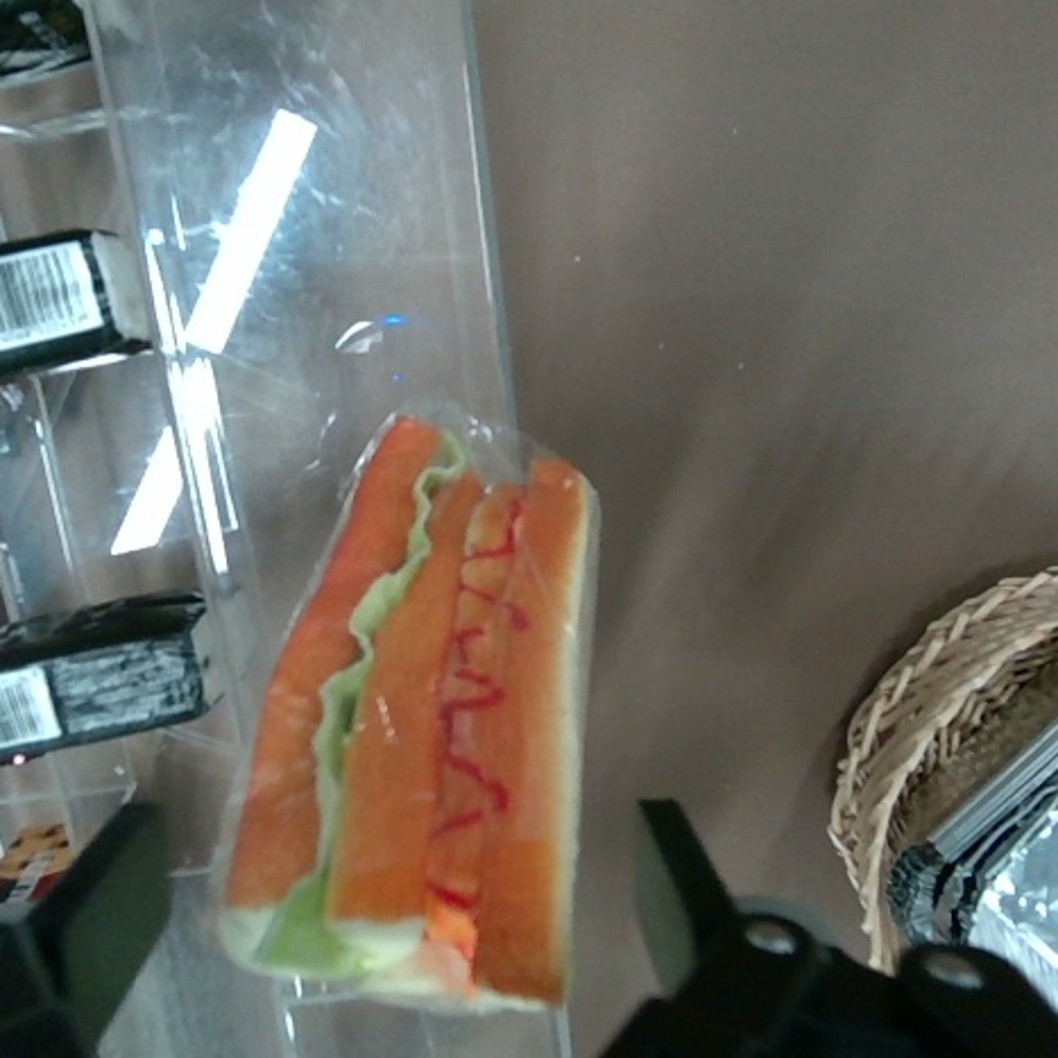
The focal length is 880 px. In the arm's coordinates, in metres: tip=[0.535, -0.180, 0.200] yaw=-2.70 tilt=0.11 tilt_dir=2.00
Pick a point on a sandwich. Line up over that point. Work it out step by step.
Sandwich: at (420, 721)
Going straight down, the gripper lands at: (408, 815)
Gap right in the image ≈ 0.004 m
Gap up in the image ≈ 0.029 m
Image right, in the arm's axes = (cos(yaw), sin(yaw)) = (cos(-2.70), sin(-2.70)) = (-0.904, -0.427)
Image up, in the arm's axes = (-sin(yaw), cos(yaw)) = (0.427, -0.904)
Move = gap right × image right + gap up × image up = 0.004 × (-0.904, -0.427) + 0.029 × (0.427, -0.904) = (0.009, -0.028) m
New position = tip + move = (0.535, -0.180) + (0.009, -0.028) = (0.544, -0.208) m
Length of the move = √(0.009² + (-0.028)²) = 0.029 m
Lined up before the move (within 0.02 m)? 0.029 ≥ 0.02, so no
